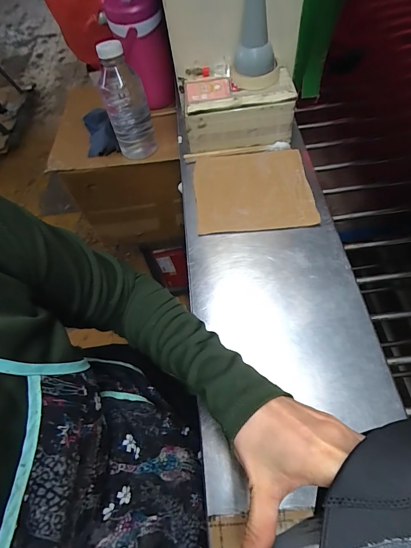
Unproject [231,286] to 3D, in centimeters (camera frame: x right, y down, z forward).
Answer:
(3.7, 1.8, 48.0)

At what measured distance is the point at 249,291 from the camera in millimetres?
475

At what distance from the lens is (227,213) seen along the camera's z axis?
54.6 cm

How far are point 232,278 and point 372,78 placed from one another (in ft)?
2.129

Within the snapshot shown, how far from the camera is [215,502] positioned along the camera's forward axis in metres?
0.346

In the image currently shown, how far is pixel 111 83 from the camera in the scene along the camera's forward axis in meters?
0.675

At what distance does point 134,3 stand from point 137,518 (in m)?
0.871

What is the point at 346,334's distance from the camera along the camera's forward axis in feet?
1.398

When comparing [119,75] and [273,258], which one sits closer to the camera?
[273,258]

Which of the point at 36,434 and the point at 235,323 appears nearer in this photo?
the point at 36,434

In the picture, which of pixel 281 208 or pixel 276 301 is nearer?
pixel 276 301

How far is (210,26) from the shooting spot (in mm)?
641

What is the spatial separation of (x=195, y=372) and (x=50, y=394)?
0.358 feet

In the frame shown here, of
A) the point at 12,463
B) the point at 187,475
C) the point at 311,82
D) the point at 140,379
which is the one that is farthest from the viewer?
the point at 311,82

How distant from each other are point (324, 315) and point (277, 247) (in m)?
0.127

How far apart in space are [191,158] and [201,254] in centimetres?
21.1

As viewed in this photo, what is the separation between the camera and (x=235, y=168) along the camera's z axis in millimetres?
596

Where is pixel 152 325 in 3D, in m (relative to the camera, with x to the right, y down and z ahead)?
(-0.054, 0.052, 0.335)

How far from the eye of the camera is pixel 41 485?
216mm

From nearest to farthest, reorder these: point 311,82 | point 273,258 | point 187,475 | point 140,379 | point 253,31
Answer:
point 187,475 → point 140,379 → point 273,258 → point 253,31 → point 311,82

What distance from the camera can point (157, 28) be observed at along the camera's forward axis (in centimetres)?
65.3

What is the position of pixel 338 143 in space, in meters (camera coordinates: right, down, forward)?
(0.278, -0.274, 0.690)

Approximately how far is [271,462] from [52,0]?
1058 mm
